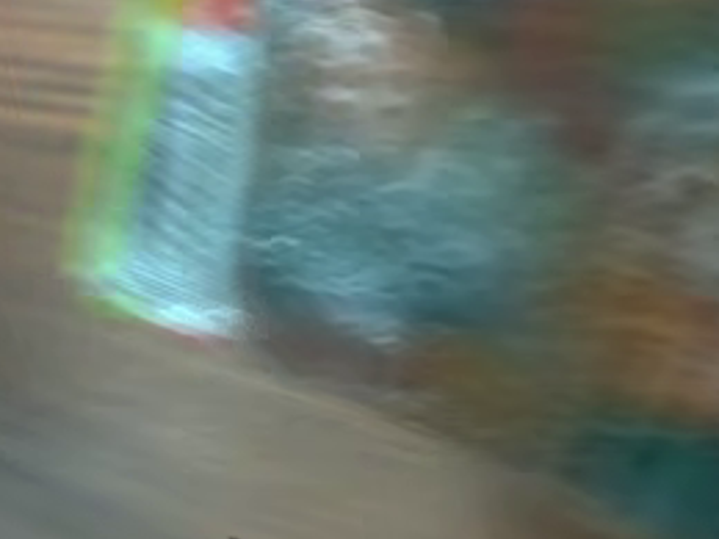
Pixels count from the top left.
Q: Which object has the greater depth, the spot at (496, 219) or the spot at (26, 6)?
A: The spot at (26, 6).
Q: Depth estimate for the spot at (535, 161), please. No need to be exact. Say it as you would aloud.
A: Ten centimetres.
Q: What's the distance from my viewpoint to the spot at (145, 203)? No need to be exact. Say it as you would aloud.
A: Thirteen centimetres.
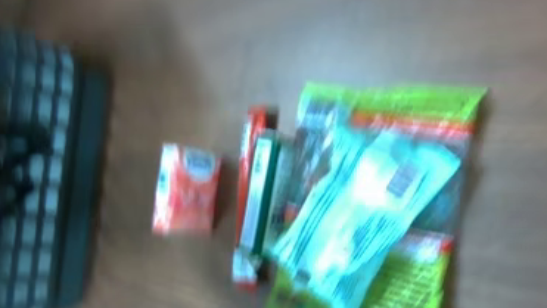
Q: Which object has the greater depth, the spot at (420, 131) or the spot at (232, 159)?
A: The spot at (232, 159).
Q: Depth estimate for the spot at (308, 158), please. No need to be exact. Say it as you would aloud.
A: Thirty-five centimetres.
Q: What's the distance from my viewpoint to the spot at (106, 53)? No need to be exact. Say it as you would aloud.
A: Sixty-five centimetres.
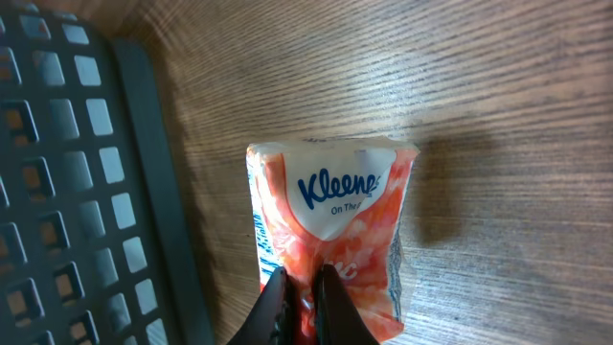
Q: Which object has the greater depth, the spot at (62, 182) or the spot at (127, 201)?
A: The spot at (127, 201).
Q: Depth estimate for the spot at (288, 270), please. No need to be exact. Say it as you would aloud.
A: Eight centimetres.
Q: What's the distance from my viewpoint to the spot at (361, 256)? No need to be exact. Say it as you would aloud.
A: Ten centimetres.
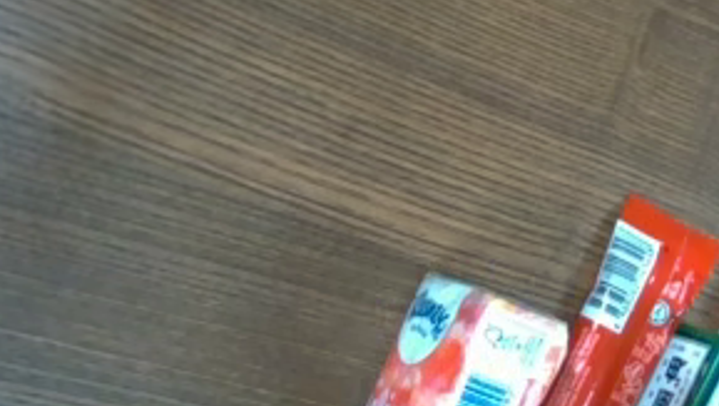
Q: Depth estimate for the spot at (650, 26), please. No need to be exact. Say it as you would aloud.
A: Twenty-five centimetres.
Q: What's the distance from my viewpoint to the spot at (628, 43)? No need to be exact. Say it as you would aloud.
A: Twenty-five centimetres.
